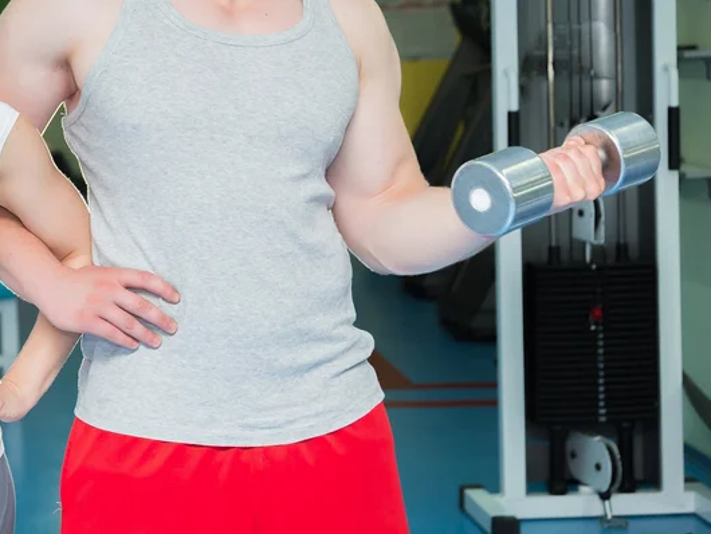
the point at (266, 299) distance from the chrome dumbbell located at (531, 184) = 1.3 ft
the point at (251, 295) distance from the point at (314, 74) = 1.0 ft
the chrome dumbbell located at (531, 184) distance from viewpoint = 6.7 ft
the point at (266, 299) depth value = 7.4 ft
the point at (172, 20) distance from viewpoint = 7.4 ft
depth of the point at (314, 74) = 7.5 ft
